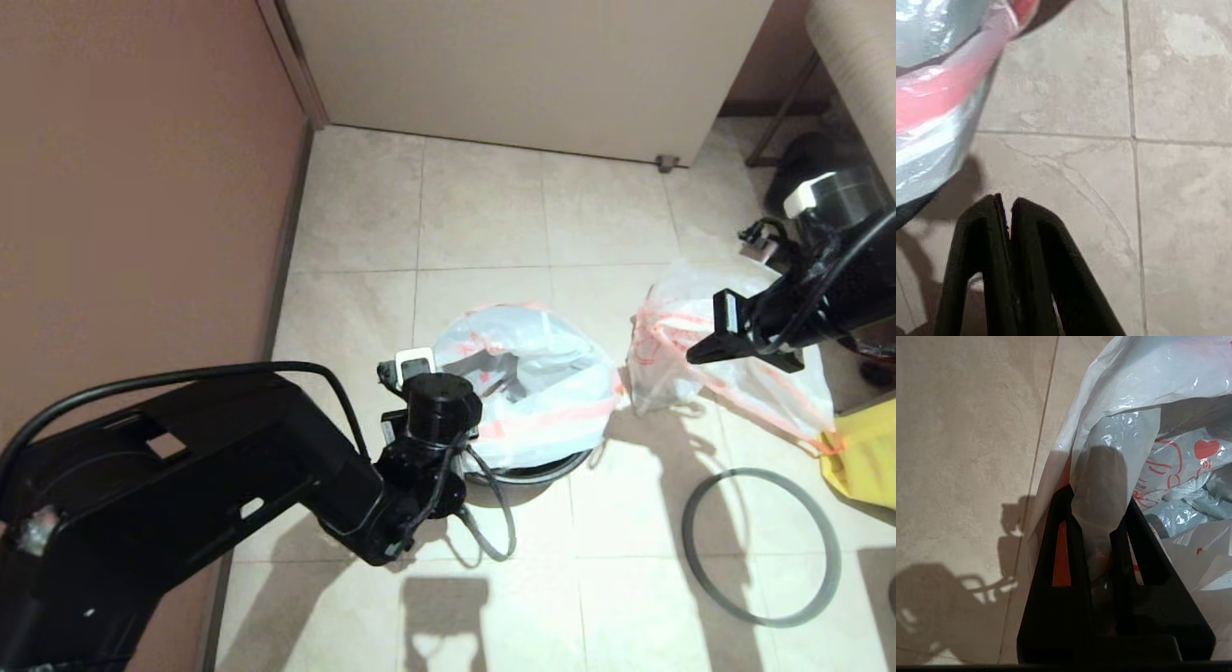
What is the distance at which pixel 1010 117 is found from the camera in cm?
59.0

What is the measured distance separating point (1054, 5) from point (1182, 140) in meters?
0.148

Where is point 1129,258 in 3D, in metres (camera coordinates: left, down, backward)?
(-0.061, 0.088, -0.630)

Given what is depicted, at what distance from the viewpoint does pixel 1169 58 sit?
0.512 metres

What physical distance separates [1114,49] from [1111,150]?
0.091m

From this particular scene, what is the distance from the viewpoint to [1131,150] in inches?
22.31

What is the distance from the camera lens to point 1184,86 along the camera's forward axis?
1.708 ft

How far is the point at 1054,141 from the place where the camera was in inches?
23.11

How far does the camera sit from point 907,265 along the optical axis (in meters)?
0.752

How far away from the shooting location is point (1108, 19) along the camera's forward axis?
510 mm

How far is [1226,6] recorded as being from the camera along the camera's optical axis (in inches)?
18.85

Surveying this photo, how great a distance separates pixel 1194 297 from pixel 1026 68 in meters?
0.269

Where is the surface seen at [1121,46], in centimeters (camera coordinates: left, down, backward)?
(-4.1, -9.2, -52.0)

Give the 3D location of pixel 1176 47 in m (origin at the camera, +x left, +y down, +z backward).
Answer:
(-0.080, -0.087, -0.506)

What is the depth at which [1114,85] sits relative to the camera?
53.9cm
